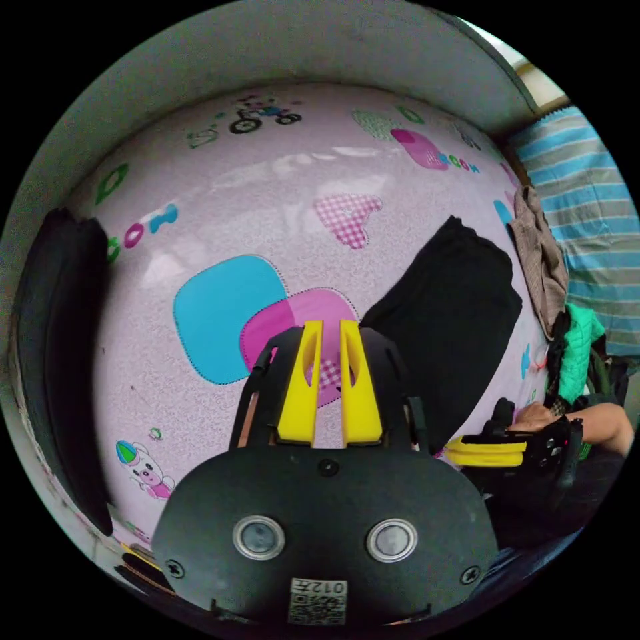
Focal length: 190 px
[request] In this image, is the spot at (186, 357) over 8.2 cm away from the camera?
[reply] Yes
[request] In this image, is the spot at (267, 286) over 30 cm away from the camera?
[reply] No
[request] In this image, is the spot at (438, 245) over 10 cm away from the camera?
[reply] Yes
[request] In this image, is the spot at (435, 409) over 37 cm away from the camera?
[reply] No
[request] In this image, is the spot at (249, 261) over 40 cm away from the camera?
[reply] No
